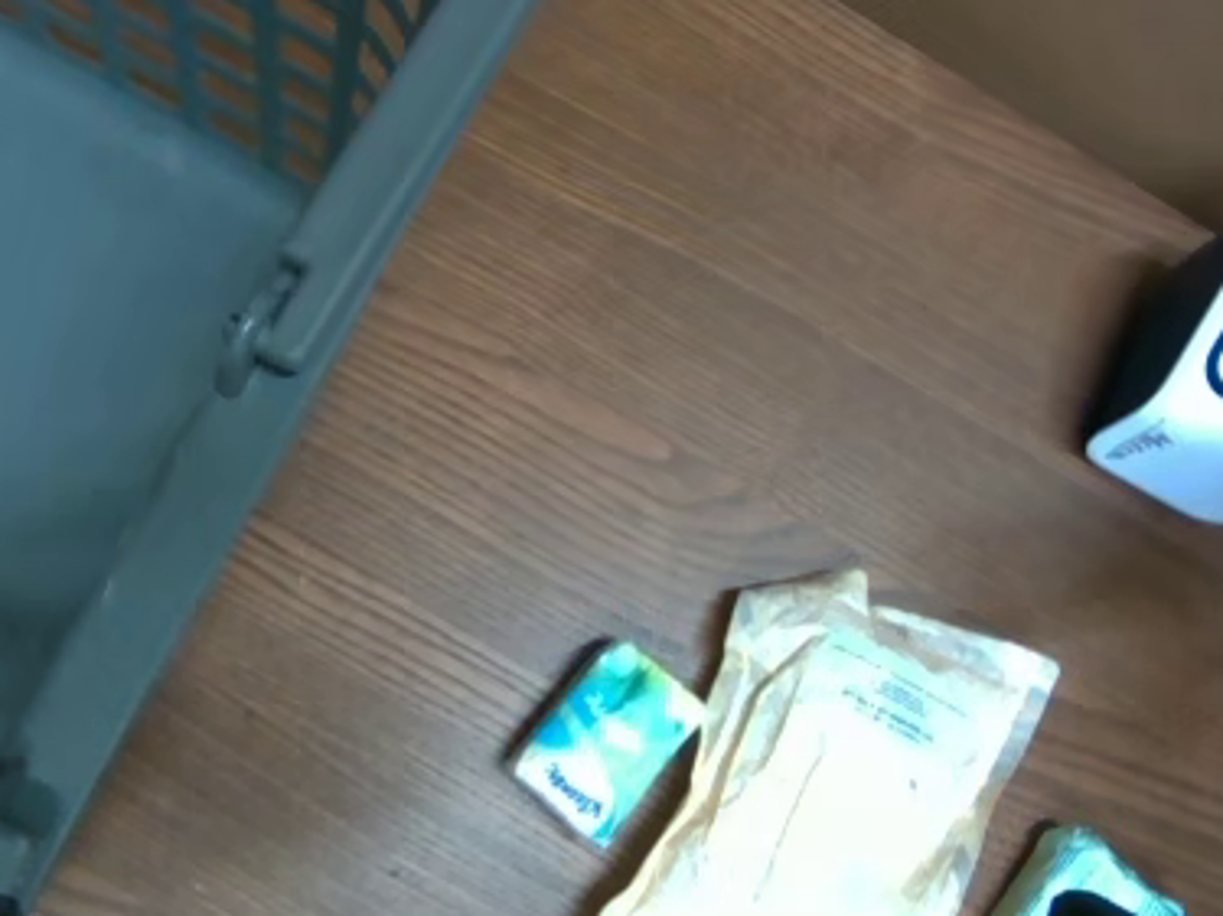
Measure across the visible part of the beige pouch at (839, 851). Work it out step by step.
Real span ≈ 12.5 cm
Edge pixels: (690, 794), (961, 898)
Span in the image = sqrt((961 - 690)^2 + (898 - 794)^2) = 290 px
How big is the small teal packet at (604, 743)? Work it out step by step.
Real span ≈ 7.3 cm
Edge pixels: (554, 809), (661, 669)
Span in the image = sqrt((661 - 554)^2 + (809 - 669)^2) = 176 px
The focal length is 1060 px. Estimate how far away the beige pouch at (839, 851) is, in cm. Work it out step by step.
Depth = focal length * real span / span in the image = 1060 * 12.5 / 290 = 45.7 cm
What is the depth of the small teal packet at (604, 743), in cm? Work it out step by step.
Depth = focal length * real span / span in the image = 1060 * 7.3 / 176 = 44.0 cm
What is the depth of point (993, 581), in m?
0.51
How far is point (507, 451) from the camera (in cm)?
47.9
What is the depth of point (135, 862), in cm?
43.4
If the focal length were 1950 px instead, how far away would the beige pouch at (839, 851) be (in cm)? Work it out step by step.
Depth = focal length * real span / span in the image = 1950 * 12.5 / 290 = 84.1 cm
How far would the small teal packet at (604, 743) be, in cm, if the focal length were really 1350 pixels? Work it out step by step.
Depth = focal length * real span / span in the image = 1350 * 7.3 / 176 = 56.0 cm
